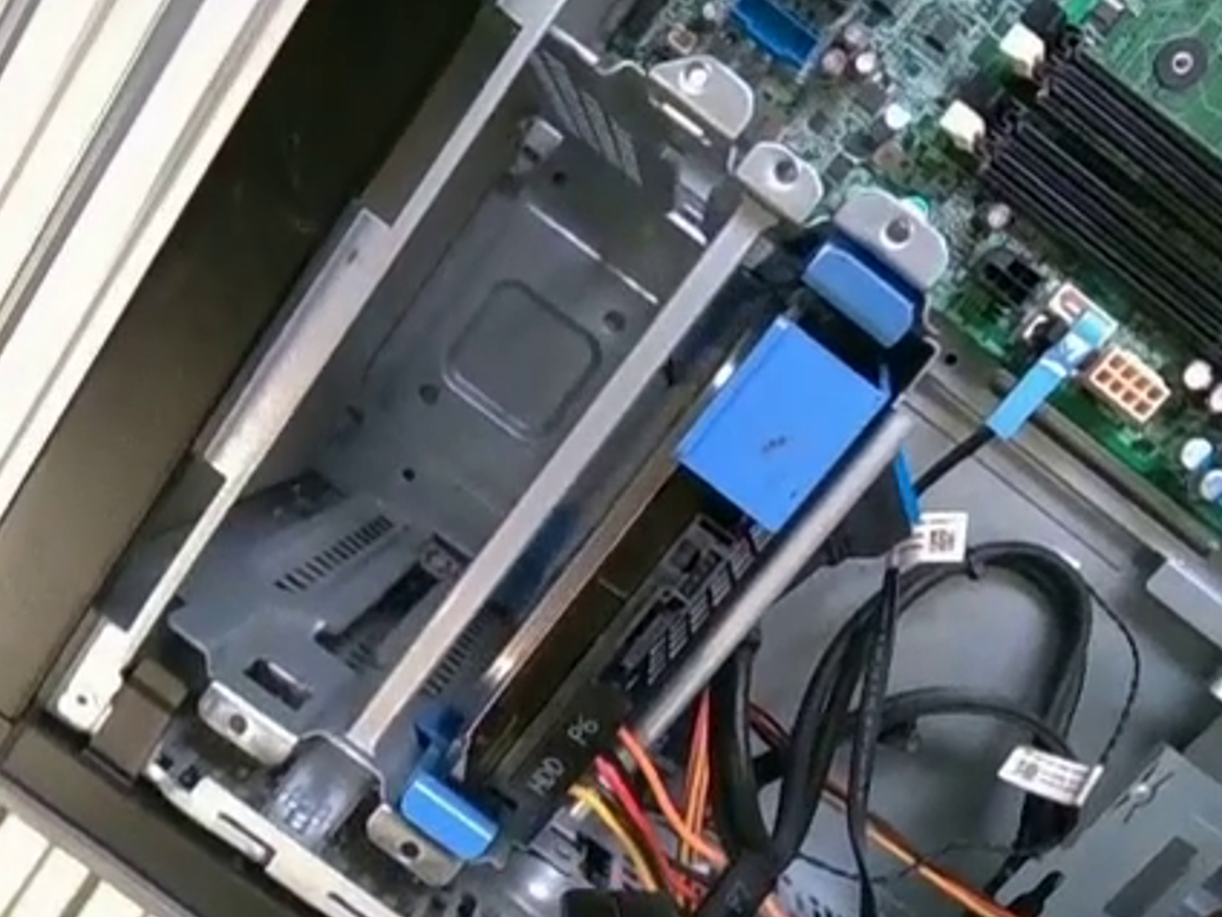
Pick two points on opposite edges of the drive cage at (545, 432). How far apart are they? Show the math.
Real size ≈ 13.5 cm
Endpoints: (263, 868), (734, 143)
Size in pixels = √((734 - 263)² + (868 - 143)²) = 865 px
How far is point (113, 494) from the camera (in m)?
0.171
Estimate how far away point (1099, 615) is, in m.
0.324
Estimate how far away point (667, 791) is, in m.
0.197
